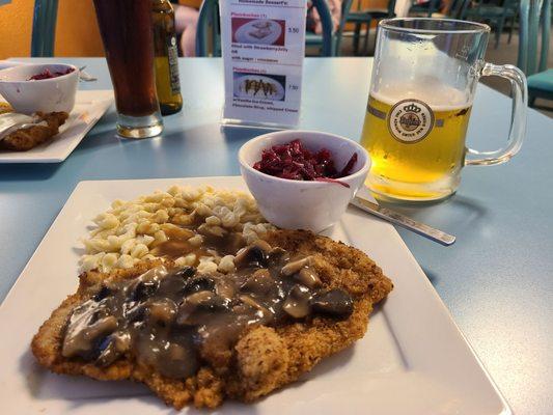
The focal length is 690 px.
### what depth is the white ceramic bowl near x=301, y=193 at
49.9 centimeters.

### How far should the jaws open to grab the sliced mushroom near x=87, y=337?
2.0 centimeters.

### Edge to edge, how wide is the drinking glass near x=430, y=106?
12.7 centimeters.

### Before I do anything, I need to know how wide the white ceramic bowl near x=301, y=193 is.
8.8 centimeters.

### How far is the sliced mushroom near x=87, y=337 from me, looking through this camera?
41.0 centimeters.

### Next: overall length of the sliced mushroom near x=87, y=337.
3.9 centimeters.

